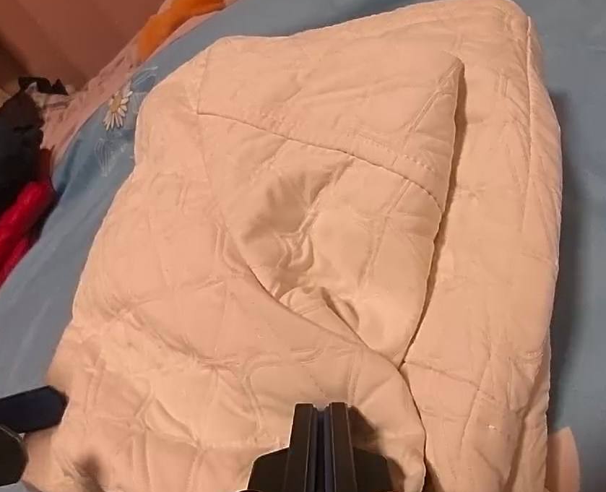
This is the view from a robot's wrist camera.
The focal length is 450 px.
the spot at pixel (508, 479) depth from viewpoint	0.089 m.
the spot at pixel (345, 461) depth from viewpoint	0.084 m.
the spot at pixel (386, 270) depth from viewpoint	0.121 m.
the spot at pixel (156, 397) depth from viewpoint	0.146 m.
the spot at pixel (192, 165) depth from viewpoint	0.176 m.
